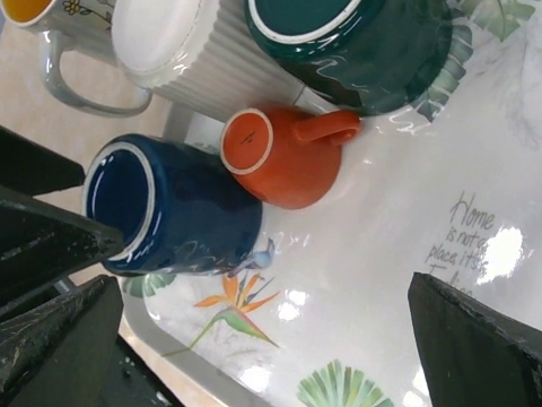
Could you check if the orange cup is to the left or right of the white ribbed mug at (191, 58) in this image?
right
Is the orange cup less than 3.9 cm wide from edge to edge? Reply YES or NO.
NO
Up or down: where is the white ribbed mug in the image relative to the orange cup?
up
